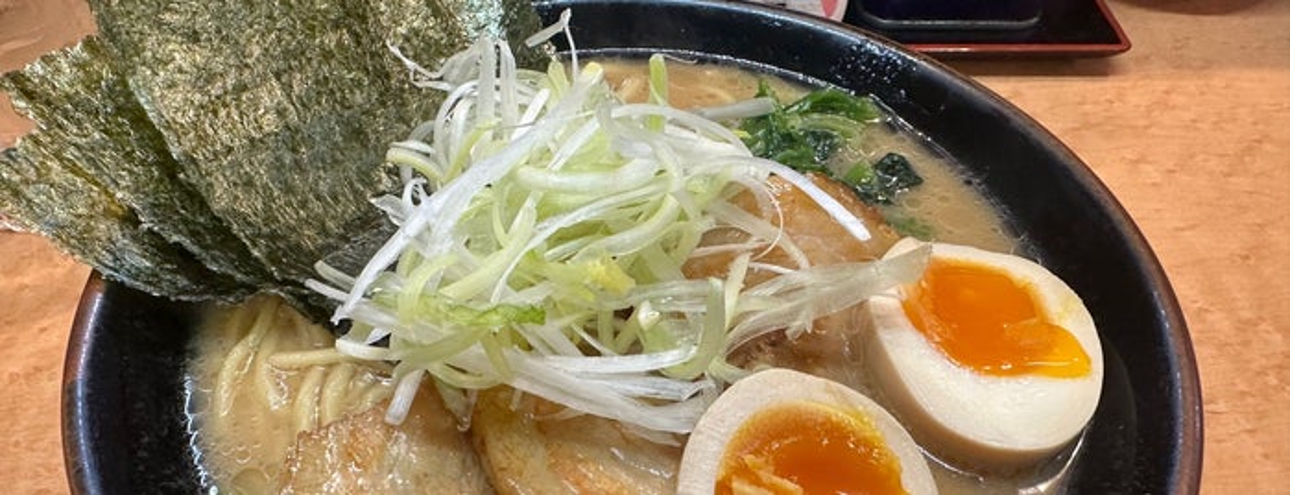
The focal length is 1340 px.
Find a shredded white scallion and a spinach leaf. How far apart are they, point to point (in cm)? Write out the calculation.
Shredded white scallion: pixel (574, 244), depth ≈ 24.6 cm
Spinach leaf: pixel (883, 178), depth ≈ 32.7 cm
Difference in the image plane ≈ 7.3 cm
Depth difference = 32.7 - 24.6 = 8.1 cm
Straight-line distance = sqrt(difference in the image plane^2 + depth difference^2) = sqrt(7.3^2 + 8.1^2) = 10.9 cm
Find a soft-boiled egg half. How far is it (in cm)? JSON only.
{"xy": [984, 357], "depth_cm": 25.0}
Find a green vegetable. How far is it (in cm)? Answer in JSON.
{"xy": [824, 141], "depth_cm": 33.4}
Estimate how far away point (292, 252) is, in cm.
25.5
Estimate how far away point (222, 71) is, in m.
0.255
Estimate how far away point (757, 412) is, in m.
0.234
